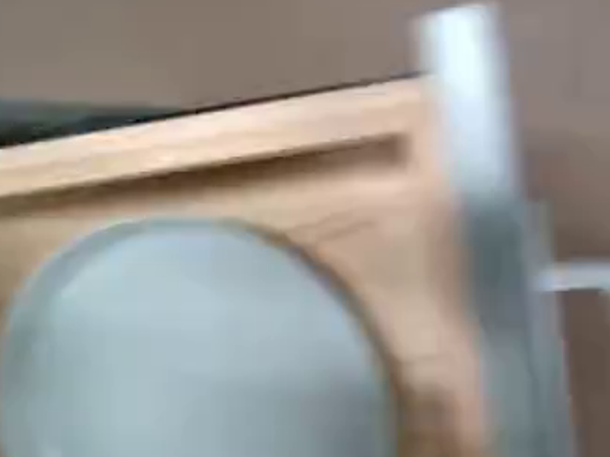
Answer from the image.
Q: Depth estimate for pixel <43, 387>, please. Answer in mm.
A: approx. 337 millimetres
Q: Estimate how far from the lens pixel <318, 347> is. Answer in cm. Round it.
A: approx. 30 centimetres
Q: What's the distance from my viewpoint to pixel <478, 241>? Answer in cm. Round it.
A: approx. 17 centimetres
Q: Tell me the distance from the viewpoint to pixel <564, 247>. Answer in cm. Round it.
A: approx. 45 centimetres
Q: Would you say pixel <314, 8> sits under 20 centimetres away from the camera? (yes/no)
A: no
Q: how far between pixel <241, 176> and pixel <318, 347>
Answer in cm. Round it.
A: approx. 8 centimetres
